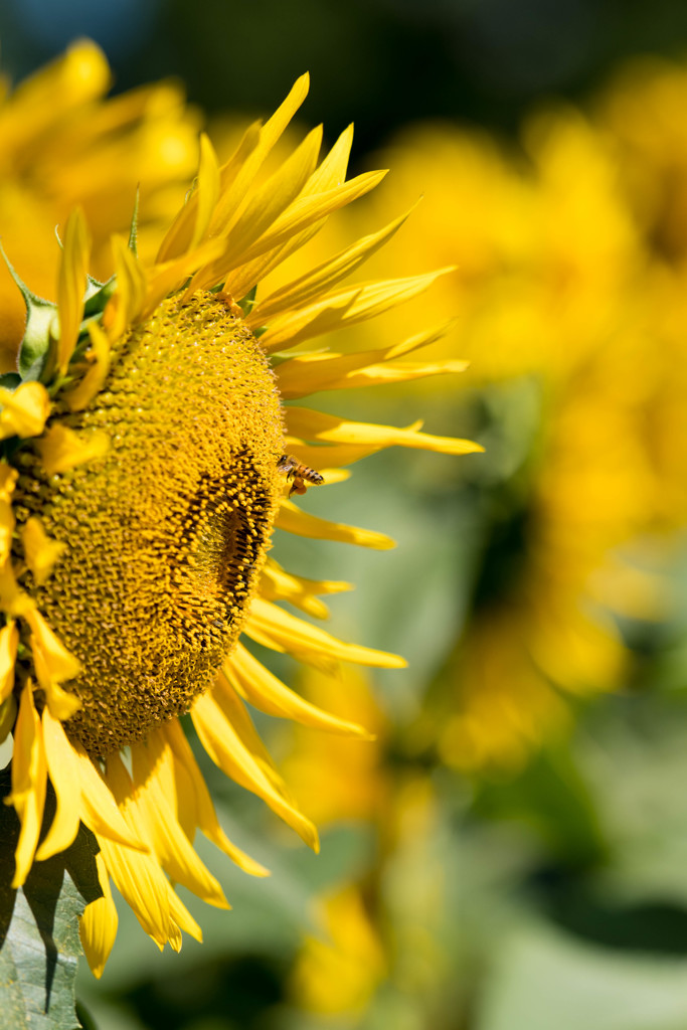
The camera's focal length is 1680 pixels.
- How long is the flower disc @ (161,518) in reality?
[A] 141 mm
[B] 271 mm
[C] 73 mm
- A
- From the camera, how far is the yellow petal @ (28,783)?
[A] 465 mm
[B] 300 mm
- A
